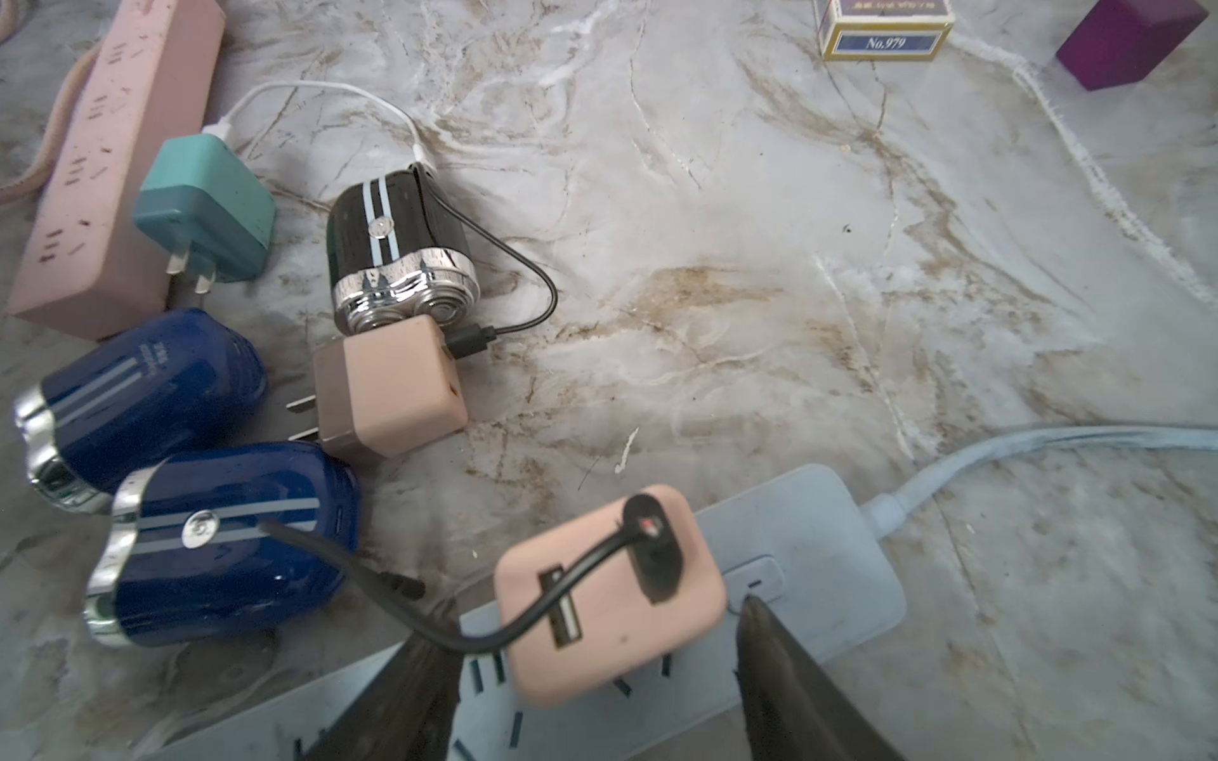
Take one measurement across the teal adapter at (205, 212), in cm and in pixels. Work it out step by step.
Physical size ≈ 4.9 cm
Edge pixels: (164, 248), (252, 173)
Size in pixels = √((252 − 164)² + (248 − 173)²) = 116 px
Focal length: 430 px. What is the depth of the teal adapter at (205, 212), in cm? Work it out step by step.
Depth = focal length × physical size / size in pixels = 430 × 4.9 / 116 = 18.2 cm
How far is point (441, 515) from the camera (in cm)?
15.7
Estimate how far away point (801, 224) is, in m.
0.196
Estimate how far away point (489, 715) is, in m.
0.114
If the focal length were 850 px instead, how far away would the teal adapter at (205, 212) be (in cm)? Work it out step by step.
Depth = focal length × physical size / size in pixels = 850 × 4.9 / 116 = 35.9 cm
